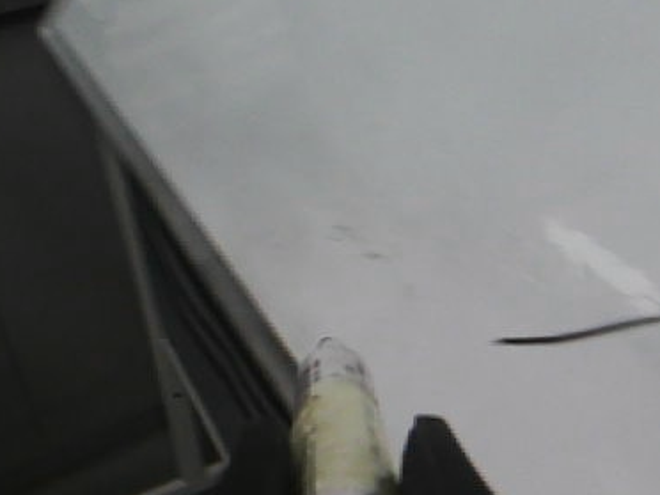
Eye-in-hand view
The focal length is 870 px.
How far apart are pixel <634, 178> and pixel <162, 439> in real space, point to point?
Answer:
Around 125.4 cm
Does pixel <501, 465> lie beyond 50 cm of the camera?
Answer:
No
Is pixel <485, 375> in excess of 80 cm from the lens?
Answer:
No
